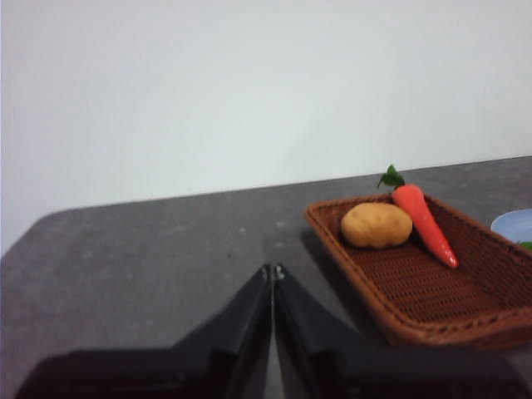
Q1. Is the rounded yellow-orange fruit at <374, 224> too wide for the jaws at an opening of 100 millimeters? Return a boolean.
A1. False

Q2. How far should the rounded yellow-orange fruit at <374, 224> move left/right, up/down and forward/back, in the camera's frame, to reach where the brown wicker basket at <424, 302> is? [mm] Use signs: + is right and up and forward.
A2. [29, -77, -87]

